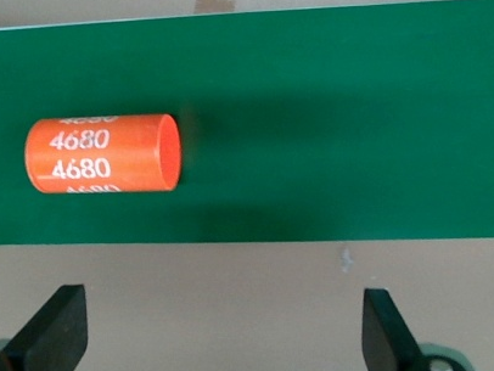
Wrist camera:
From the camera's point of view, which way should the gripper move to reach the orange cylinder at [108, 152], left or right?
left

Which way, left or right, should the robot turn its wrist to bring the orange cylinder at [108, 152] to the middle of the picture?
left

